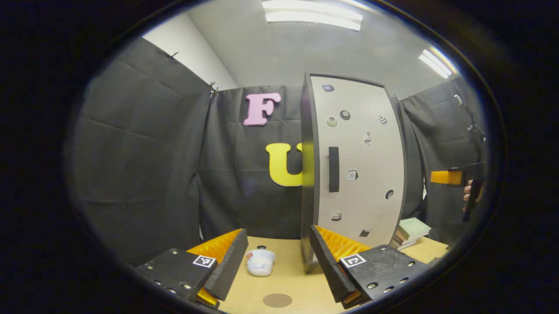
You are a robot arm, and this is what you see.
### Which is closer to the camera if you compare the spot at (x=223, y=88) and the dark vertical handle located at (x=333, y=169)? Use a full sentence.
Out of the spot at (x=223, y=88) and the dark vertical handle located at (x=333, y=169), closest to the camera is the dark vertical handle located at (x=333, y=169).

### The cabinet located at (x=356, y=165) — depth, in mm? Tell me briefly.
The cabinet located at (x=356, y=165) sits 400mm from the camera.

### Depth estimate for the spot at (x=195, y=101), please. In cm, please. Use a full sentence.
Looking through the camera, the spot at (x=195, y=101) is about 88.2cm away.

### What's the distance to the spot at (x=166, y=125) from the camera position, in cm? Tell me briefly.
The spot at (x=166, y=125) appears at a camera distance of 64.4cm.

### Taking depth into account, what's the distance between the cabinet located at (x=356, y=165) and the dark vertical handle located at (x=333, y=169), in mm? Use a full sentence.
The estimated distance from the dark vertical handle located at (x=333, y=169) to the cabinet located at (x=356, y=165) is 90mm.

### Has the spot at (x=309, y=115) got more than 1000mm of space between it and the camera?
No.

